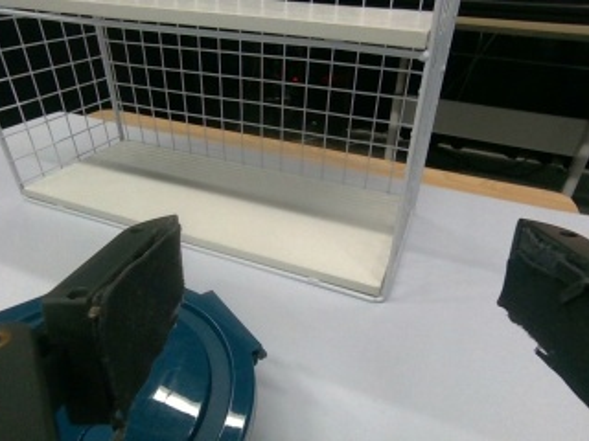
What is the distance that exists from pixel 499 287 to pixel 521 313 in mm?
285

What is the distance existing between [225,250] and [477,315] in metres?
0.22

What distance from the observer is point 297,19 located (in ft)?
0.79

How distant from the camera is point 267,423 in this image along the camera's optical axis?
0.23 m

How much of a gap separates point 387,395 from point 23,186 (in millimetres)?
424

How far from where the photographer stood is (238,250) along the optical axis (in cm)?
35.6

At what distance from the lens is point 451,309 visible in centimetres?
31.7

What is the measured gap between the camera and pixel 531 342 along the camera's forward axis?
11.38 inches

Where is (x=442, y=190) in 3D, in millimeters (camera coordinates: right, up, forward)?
(182, 37, 488)

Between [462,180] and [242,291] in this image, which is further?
[462,180]

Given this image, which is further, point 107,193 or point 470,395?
point 107,193

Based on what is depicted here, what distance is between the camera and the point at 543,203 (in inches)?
19.84

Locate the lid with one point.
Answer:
(190, 366)

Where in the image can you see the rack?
(236, 138)

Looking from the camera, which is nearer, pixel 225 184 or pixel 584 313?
pixel 584 313

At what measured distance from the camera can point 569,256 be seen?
75mm

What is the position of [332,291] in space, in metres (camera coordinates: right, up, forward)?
(0.031, -0.059, 0.332)

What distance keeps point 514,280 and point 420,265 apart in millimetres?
283

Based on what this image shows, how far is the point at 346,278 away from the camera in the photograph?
0.32 m
